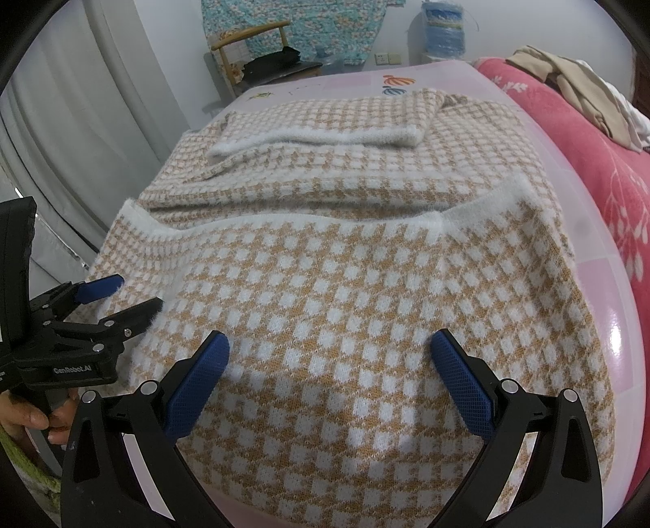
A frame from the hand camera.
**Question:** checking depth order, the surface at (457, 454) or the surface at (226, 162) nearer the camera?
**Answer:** The surface at (457, 454).

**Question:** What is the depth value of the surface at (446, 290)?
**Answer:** About 0.119 m.

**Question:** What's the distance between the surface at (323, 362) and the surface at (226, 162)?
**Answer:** About 0.194 m.

